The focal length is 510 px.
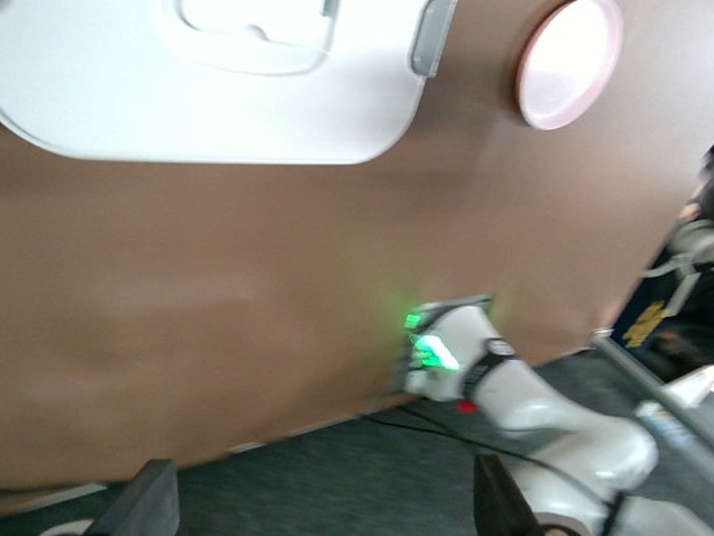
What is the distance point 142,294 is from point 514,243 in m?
0.652

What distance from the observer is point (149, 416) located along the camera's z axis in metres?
0.729

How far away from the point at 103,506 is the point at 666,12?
1.157 meters

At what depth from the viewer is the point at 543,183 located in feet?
2.915

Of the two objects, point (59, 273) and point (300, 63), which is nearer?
point (300, 63)

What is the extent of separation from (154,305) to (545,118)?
0.628 metres

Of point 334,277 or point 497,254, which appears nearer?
point 334,277

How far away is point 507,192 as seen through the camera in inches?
33.53

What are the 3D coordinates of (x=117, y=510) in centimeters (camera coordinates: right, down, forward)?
(-5.7, 5.8, 11.8)

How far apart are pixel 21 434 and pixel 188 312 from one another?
0.848 ft

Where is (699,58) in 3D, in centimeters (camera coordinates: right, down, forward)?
(62.0, -38.1, 91.1)

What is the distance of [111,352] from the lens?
634 mm

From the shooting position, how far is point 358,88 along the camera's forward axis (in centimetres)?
42.5

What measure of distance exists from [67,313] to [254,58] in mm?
387

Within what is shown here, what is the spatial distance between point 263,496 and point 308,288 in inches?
15.39

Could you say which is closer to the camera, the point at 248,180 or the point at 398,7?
the point at 398,7

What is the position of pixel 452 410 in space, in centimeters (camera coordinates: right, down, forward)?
(21.8, 32.4, 114.5)

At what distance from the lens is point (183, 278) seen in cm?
62.6

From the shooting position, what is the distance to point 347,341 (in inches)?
33.95

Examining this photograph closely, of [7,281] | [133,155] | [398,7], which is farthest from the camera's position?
[7,281]

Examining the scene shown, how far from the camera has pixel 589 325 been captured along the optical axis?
1.345 meters

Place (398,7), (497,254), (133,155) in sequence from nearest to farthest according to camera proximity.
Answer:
(133,155) → (398,7) → (497,254)

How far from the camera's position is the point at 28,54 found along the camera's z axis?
0.300m
